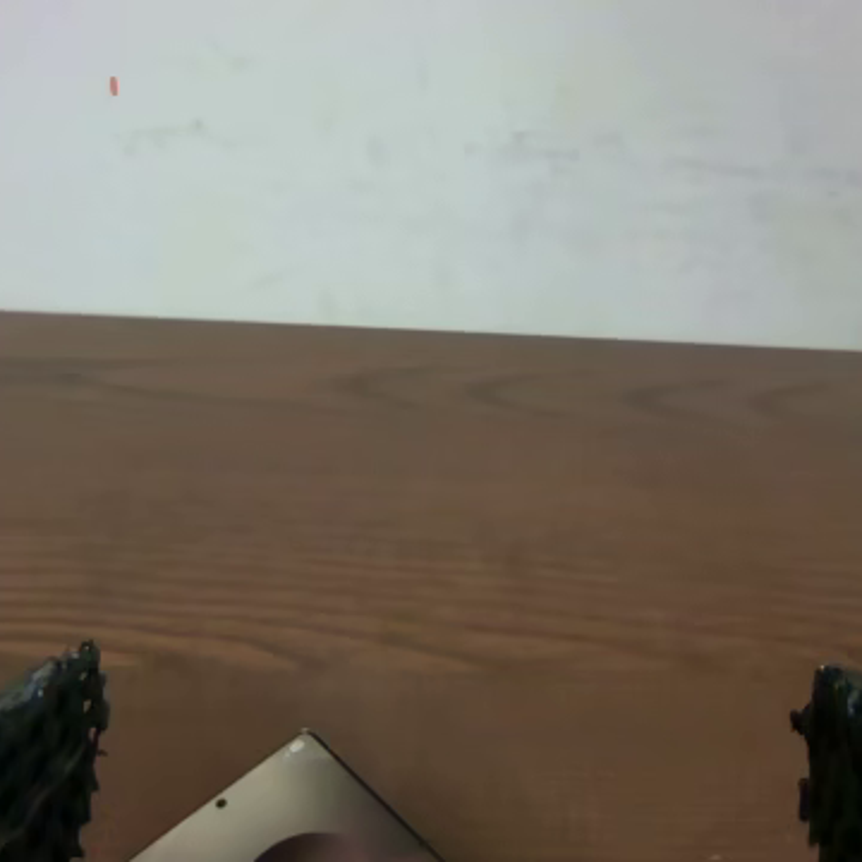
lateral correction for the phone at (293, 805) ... Left
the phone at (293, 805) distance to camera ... 252 mm
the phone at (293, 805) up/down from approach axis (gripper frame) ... Down by 147 mm
